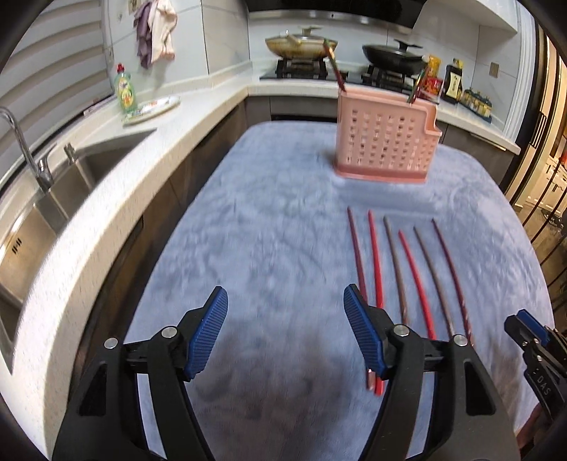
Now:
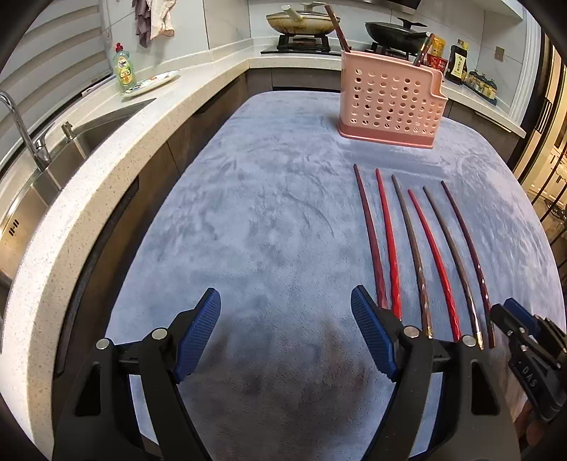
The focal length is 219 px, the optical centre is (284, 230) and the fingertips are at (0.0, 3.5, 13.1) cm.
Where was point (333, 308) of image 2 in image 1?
[324, 347]
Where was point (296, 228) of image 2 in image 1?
[292, 275]
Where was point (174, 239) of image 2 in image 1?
[180, 281]
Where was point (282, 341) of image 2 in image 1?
[279, 376]
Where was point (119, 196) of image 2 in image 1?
[125, 236]
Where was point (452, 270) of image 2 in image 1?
[436, 308]
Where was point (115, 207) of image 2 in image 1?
[122, 247]
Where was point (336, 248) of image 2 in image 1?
[328, 293]
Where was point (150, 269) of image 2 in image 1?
[159, 308]
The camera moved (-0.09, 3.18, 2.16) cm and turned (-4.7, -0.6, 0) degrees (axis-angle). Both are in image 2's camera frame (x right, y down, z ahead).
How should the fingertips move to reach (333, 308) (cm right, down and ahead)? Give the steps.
In image 1: (324, 347)
Lens distortion: too large to triangulate
Depth ≈ 17.2 cm
Right of the camera ≈ 4.1 cm
Down from the camera ≈ 6.5 cm
From the fingertips = (right, down, depth) − fingertips = (4.1, 6.5, 17.2) − (0.0, 3.5, 13.1) = (4.1, 3.0, 4.1) cm
Is that point where the fingertips would close? no
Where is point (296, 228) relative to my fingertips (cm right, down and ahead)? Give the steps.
In image 1: (292, 275)
Lens distortion: small
Corrected for the turn = (292, 275) rotated by (4.7, 0.6, 0) degrees = (294, 257)
Shift in y = 257 − 228 = 29 px
Pixels from centre = 257 − 230 = 27 px
Depth = (focal length × move down − pixels from centre × move ahead) ÷ shift = (219 × 3.18 − 27 × 2.16) ÷ 29 = (696.42 − 58.32) ÷ 29 = 638.1 ÷ 29 = 22.0 cm
Right of the camera = (x − centre x) × depth ÷ focal length = (296 − 284) × 22.0 ÷ 219 = 1.2 cm
Down from the camera = (y − centre y) × depth ÷ focal length = (228 − 230) × 22.0 ÷ 219 = -0.2 cm
From the fingertips = (right, down, depth) − fingertips = (1.2, -0.2, 22.0) − (0.0, 3.5, 13.1) = (1.2, -3.7, 8.9) cm
Is that point where the fingertips would close? no
